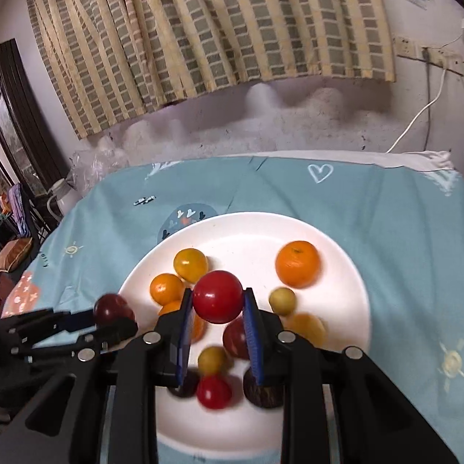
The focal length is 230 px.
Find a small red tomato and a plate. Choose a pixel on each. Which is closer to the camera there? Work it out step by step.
Small red tomato: at (218, 294), depth ≈ 11.0 cm
Plate: at (242, 244), depth ≈ 26.7 cm
Depths: 11.0 < 26.7
Answer: small red tomato
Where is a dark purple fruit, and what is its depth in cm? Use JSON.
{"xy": [185, 391], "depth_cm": 15.3}
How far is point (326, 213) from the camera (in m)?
0.265
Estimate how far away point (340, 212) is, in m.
0.260
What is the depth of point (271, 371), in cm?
6.2
